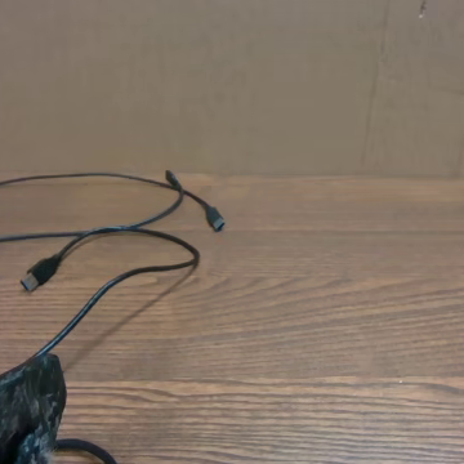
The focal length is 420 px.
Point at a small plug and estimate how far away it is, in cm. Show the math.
Location: (43, 271)
Endpoints: (25, 288), (57, 256)
Span in the image = √((57 - 25)² + (288 - 256)²) = 45 px
True span ≈ 4.4 cm
Depth = focal length · true span / span in the image = 420 · 4.4 / 45 = 41.1 cm
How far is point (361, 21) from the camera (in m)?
0.526
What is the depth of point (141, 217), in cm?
49.7
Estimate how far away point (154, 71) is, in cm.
54.4
